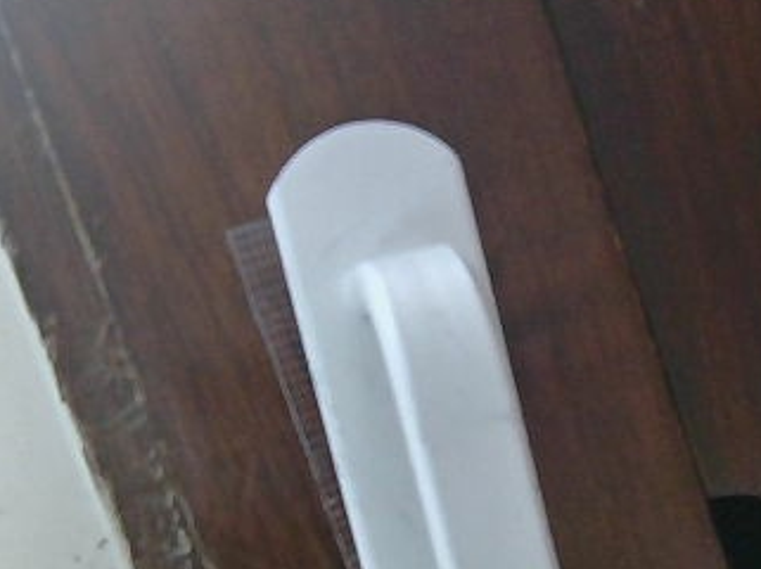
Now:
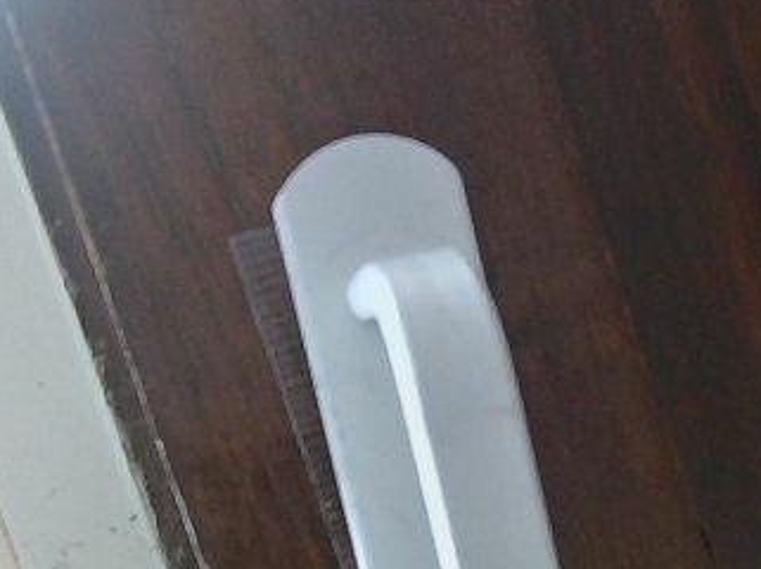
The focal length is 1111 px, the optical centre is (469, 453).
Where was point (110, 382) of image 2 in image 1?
[65, 372]
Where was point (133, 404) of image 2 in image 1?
[106, 400]
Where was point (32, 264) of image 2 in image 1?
out of view
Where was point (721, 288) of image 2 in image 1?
out of view
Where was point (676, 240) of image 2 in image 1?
out of view
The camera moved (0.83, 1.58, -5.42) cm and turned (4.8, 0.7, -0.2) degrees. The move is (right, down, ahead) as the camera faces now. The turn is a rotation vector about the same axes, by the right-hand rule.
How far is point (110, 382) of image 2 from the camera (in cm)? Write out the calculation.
Same point in image 1: (65, 372)
Lens distortion: small
Corrected for the turn = (65, 372) rotated by (-4.8, -0.7, 0.2) degrees = (51, 464)
Disparity in y = 464 - 382 = 82 px
Pixels from centre = 464 - 453 = 11 px
Depth = (focal length × move down - pixels from centre × move ahead) / disparity = (1111 × 1.58 - 11 × (-5.42)) / 82 = (1755.38 - (-59.62)) / 82 = 1815 / 82 = 22.1 cm
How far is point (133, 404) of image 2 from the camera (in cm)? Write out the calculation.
Same point in image 1: (106, 400)
Lens distortion: small
Corrected for the turn = (106, 400) rotated by (-4.8, -0.7, 0.2) degrees = (91, 492)
Disparity in y = 492 - 404 = 88 px
Pixels from centre = 492 - 453 = 39 px
Depth = (focal length × move down - pixels from centre × move ahead) / disparity = (1111 × 1.58 - 39 × (-5.42)) / 88 = (1755.38 - (-211.38)) / 88 = 1966.76 / 88 = 22.3 cm
